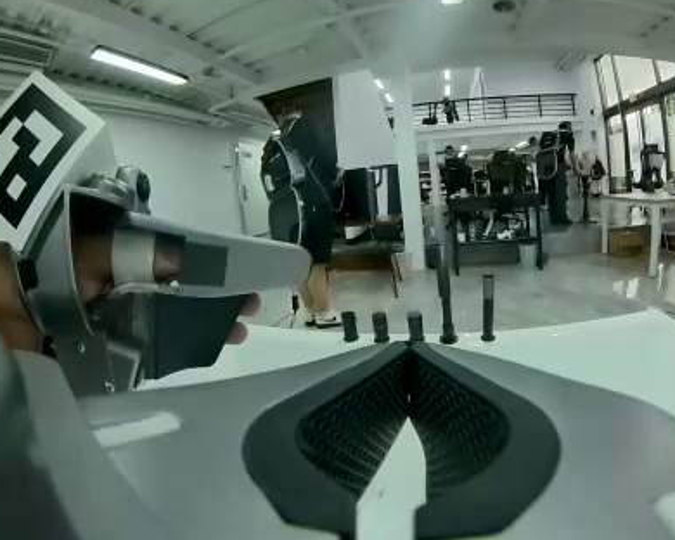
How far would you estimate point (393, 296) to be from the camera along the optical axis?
2.521 metres

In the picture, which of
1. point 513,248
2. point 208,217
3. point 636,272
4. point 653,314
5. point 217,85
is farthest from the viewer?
point 208,217

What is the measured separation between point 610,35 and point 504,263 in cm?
337.1

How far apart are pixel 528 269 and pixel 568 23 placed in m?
3.062

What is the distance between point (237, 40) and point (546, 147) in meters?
4.251

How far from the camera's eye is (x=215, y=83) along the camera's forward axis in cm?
333.2

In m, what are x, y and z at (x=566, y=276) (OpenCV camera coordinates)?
(2.234, 0.160, 1.984)

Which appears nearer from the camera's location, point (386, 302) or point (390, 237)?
point (386, 302)

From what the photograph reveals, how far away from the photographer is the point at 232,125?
194.12 inches

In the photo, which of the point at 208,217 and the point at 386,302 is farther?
the point at 208,217

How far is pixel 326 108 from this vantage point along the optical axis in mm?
3333

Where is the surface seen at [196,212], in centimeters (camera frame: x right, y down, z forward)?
(-254.2, -93.4, 459.3)

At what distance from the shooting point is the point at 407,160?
285.9 centimetres

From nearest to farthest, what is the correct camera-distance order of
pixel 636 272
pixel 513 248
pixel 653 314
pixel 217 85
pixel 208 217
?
1. pixel 653 314
2. pixel 636 272
3. pixel 513 248
4. pixel 217 85
5. pixel 208 217

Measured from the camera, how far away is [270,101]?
3777 millimetres

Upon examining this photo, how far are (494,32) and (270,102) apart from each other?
346.8 centimetres

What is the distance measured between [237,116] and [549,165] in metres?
5.234

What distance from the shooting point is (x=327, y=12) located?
195.5 cm

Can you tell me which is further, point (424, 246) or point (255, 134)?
point (255, 134)

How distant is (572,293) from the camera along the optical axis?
1.694 metres

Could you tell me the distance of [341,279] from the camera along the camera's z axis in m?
3.279

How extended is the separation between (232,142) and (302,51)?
9.268 ft

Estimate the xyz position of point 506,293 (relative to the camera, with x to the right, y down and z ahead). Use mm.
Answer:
(1489, 266, 2058)
